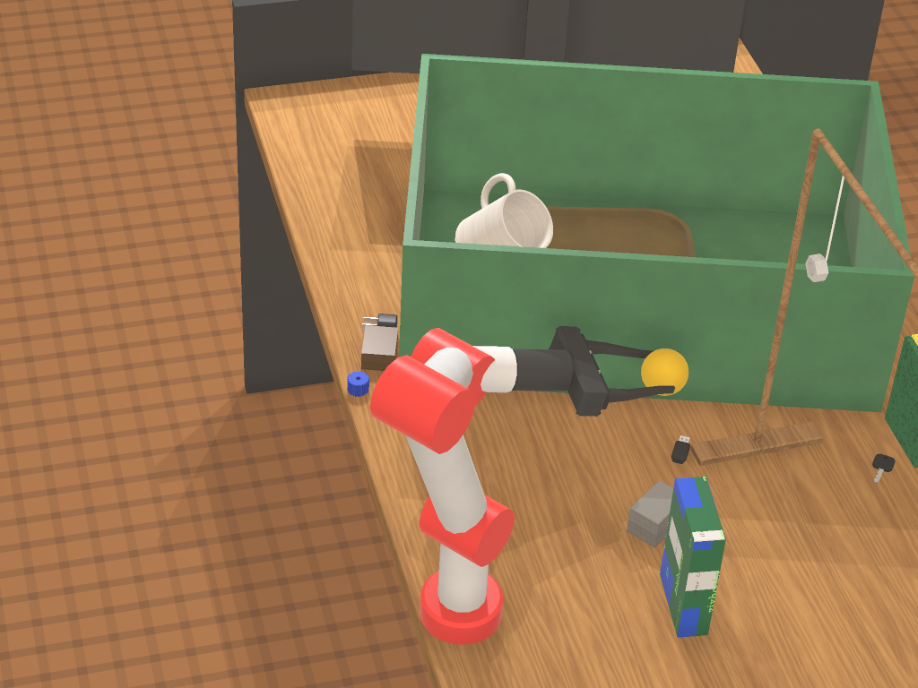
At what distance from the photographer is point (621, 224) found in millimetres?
2861

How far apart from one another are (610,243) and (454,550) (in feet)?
2.405

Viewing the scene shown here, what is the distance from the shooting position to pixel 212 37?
4245 mm

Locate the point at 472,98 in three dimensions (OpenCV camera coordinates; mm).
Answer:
(18, -326, 2797)

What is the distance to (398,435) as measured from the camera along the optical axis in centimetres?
254.5

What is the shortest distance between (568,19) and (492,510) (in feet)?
3.020

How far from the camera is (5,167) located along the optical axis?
3897 millimetres

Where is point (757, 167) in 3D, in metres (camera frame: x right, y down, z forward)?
(0.403, -0.238, 2.854)

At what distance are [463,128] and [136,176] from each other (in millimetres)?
1222

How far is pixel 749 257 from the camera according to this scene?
2825 millimetres

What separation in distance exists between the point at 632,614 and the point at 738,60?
1129 millimetres

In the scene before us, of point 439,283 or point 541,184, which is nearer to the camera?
point 439,283

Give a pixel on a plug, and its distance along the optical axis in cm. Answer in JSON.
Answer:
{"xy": [680, 450], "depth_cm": 253.5}

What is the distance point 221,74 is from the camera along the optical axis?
4.149m

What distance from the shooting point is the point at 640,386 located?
2602 millimetres

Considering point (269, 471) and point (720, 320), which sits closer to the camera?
point (720, 320)

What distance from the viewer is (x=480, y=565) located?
222.0 cm

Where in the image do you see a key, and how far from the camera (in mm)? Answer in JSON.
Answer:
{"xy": [882, 465], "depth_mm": 2539}

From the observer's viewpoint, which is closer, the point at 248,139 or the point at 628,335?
the point at 628,335
